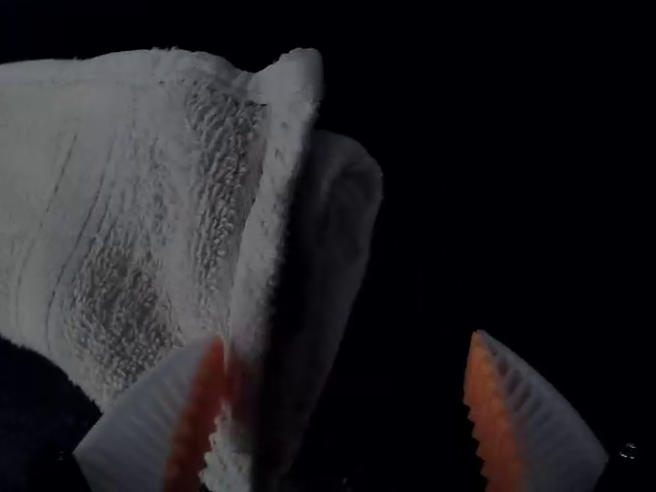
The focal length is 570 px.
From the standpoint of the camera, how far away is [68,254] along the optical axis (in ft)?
0.516

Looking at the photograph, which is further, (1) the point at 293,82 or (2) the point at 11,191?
(2) the point at 11,191

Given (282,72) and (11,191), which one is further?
(11,191)

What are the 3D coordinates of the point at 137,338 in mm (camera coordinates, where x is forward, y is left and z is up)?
(153, 57, -24)

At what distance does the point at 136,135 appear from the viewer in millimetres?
151

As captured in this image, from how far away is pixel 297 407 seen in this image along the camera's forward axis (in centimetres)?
13.7

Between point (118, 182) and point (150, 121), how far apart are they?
21 millimetres

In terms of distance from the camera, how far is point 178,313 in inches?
5.87

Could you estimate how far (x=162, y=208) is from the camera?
149 millimetres

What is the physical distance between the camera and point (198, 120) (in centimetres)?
14.2

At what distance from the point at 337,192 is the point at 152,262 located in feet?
0.189

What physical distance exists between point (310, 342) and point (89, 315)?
7.0 centimetres

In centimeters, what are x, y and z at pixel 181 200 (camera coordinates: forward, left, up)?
(14.6, 4.1, 1.5)

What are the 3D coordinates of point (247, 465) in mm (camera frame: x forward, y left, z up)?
(135, 22, -53)

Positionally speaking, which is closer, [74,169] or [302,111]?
[302,111]

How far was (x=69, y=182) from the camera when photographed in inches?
6.29

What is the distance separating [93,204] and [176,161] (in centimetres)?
3.3

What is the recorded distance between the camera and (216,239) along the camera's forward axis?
0.468 feet

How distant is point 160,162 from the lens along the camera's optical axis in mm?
148

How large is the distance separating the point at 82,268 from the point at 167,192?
0.038 metres

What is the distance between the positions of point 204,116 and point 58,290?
0.073m
